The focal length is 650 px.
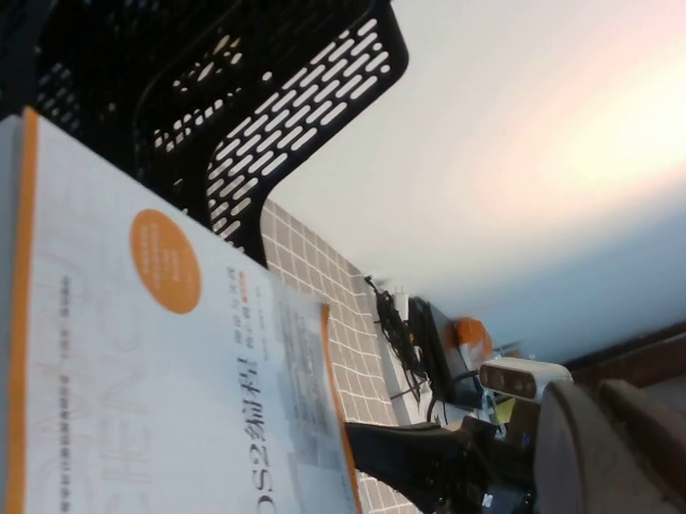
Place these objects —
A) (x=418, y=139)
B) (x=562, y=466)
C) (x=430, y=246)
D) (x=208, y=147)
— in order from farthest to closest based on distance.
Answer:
1. (x=430, y=246)
2. (x=418, y=139)
3. (x=208, y=147)
4. (x=562, y=466)

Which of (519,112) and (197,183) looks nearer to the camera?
(197,183)

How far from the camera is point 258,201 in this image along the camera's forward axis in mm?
549

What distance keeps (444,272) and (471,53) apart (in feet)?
2.10

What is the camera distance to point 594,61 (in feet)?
2.54

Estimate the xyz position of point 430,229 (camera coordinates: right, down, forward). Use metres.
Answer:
(0.153, -0.061, 1.082)

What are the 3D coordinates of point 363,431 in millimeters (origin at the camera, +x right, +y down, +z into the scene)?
(16, 108, 425)

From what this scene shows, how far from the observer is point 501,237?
119.7cm

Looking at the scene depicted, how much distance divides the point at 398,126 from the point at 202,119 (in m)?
0.31

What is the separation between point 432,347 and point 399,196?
0.61 m

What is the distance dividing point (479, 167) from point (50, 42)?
610 mm

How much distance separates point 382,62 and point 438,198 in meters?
0.49

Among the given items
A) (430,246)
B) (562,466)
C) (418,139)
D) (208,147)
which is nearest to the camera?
(562,466)

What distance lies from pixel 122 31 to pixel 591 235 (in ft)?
3.51

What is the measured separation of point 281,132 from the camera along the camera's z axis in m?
0.54

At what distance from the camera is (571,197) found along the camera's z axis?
1121mm

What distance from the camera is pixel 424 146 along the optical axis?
0.84 m

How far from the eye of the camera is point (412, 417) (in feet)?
3.96

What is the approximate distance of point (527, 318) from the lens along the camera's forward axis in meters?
1.78

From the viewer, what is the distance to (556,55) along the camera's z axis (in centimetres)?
74.3

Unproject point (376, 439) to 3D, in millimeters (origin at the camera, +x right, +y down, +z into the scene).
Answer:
(25, 113, 423)
